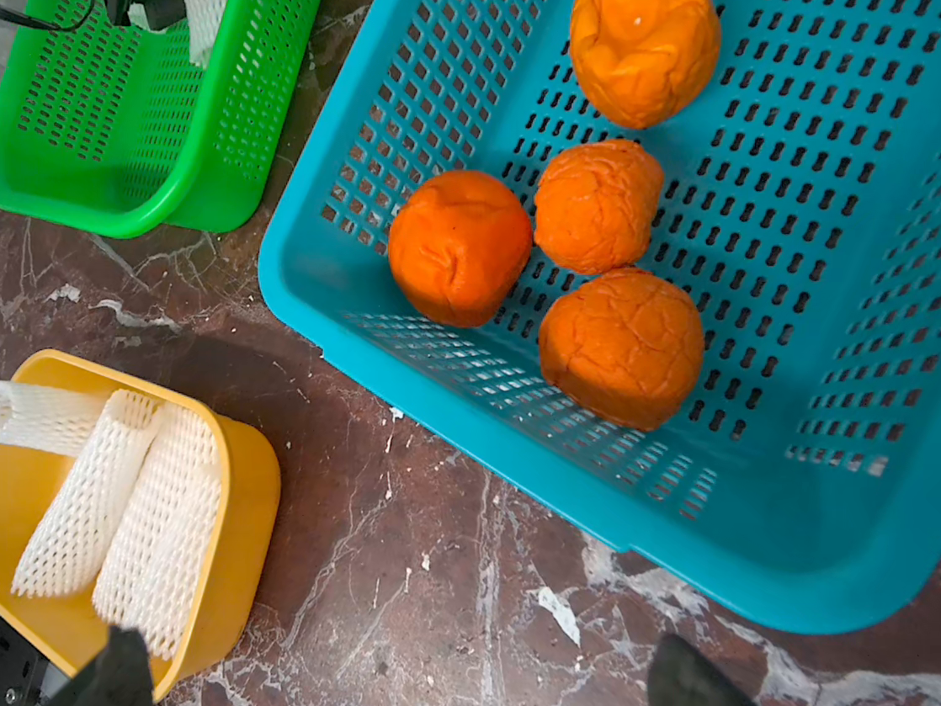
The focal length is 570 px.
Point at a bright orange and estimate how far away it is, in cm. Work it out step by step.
Position in the image: (622, 334)
Endpoints: (587, 408), (660, 279)
Span in the image = √((660 − 587)² + (408 − 279)²) = 148 px
True span ≈ 6.0 cm
Depth = focal length × true span ÷ span in the image = 570 × 6.0 ÷ 148 = 23.1 cm
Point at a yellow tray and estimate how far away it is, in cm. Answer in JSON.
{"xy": [15, 481], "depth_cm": 43.7}
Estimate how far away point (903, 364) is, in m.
0.182
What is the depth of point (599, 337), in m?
0.233
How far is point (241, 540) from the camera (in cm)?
32.5
